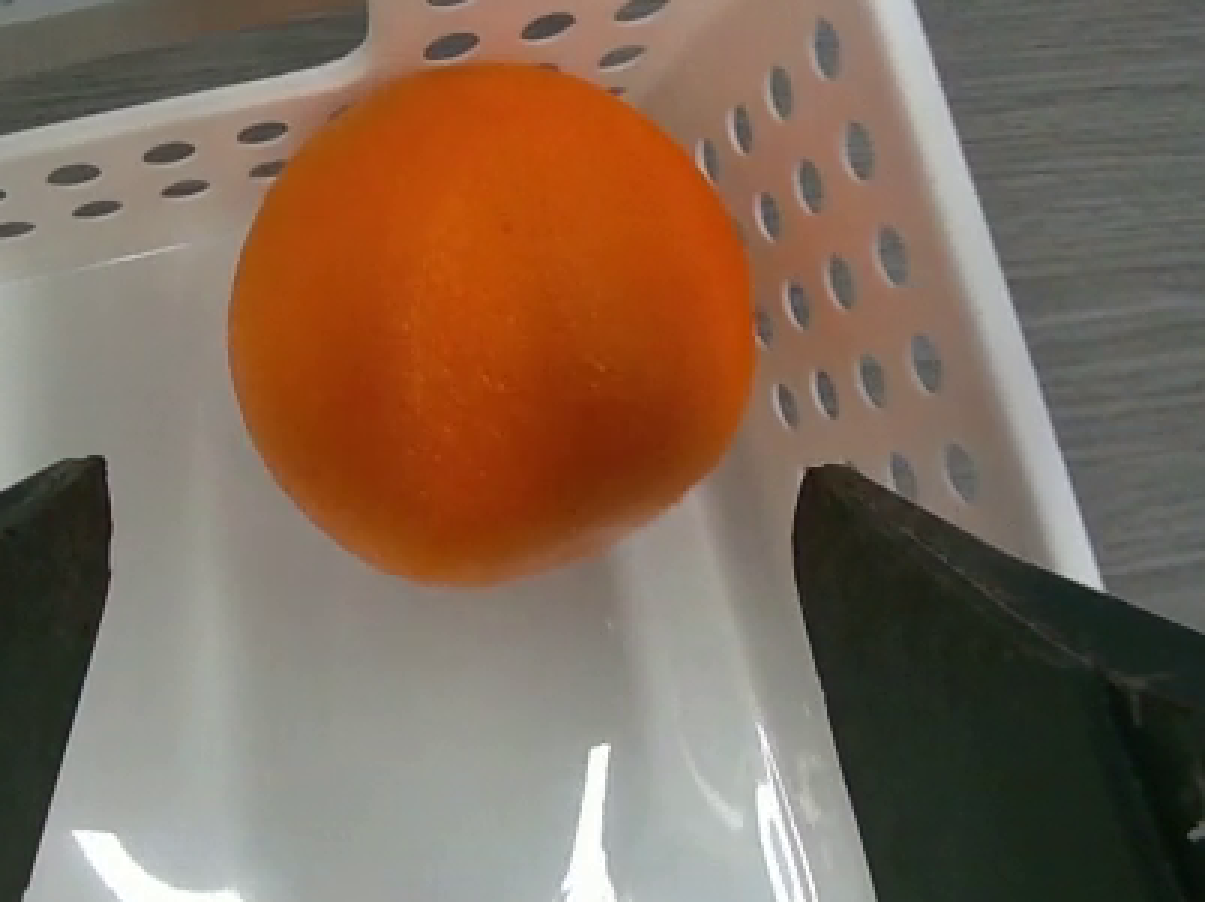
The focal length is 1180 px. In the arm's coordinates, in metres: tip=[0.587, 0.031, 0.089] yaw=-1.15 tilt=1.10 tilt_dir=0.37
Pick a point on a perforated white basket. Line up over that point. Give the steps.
Perforated white basket: pixel (837, 187)
Going straight down, the gripper lands at: (446, 490)
Offset right in the image ≈ 0.054 m
Offset up in the image ≈ 0.043 m
Image right, in the arm's axes = (cos(yaw), sin(yaw)) = (cos(-1.15), sin(-1.15)) = (0.408, -0.913)
Image up, in the arm's axes = (-sin(yaw), cos(yaw)) = (0.913, 0.408)
Move = offset right × image right + offset up × image up = 0.054 × (0.408, -0.913) + 0.043 × (0.913, 0.408) = (0.061, -0.032) m
New position = tip + move = (0.587, 0.031) + (0.061, -0.032) = (0.648, -0.001) m
Distance to move = √(0.061² + (-0.032)²) = 0.069 m
Lined up to begin with (within 0.02 m)? 0.069 ≥ 0.02, so no
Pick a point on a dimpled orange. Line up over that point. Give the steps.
Dimpled orange: pixel (496, 322)
Going straight down, the gripper lands at: (446, 490)
Offset right in the image ≈ 0.005 m
Offset up in the image ≈ 0.020 m
Image right, in the arm's axes = (cos(yaw), sin(yaw)) = (cos(-1.15), sin(-1.15)) = (0.408, -0.913)
Image up, in the arm's axes = (-sin(yaw), cos(yaw)) = (0.913, 0.408)
Move = offset right × image right + offset up × image up = 0.005 × (0.408, -0.913) + 0.020 × (0.913, 0.408) = (0.020, 0.004) m
New position = tip + move = (0.587, 0.031) + (0.020, 0.004) = (0.607, 0.035) m
Distance to move = √(0.020² + 0.004²) = 0.02040 m
Lined up to begin with (within 0.02 m)? 0.02040 ≥ 0.02, so no
